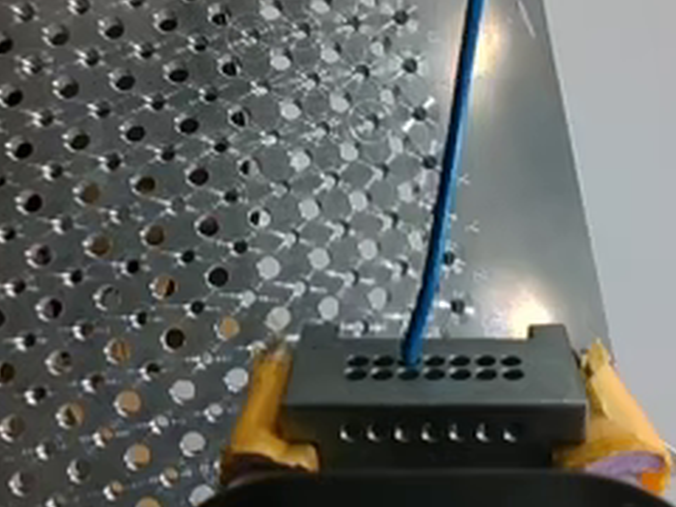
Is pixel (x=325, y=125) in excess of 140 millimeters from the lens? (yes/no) Yes
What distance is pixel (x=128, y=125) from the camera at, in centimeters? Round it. Pixel (x=128, y=125) sits about 33 centimeters away.
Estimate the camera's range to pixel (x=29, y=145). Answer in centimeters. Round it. About 33 centimeters.
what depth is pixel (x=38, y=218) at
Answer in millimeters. About 324 millimeters from the camera.
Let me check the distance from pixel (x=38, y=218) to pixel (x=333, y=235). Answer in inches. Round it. About 4 inches.
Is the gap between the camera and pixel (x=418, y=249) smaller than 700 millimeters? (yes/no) Yes
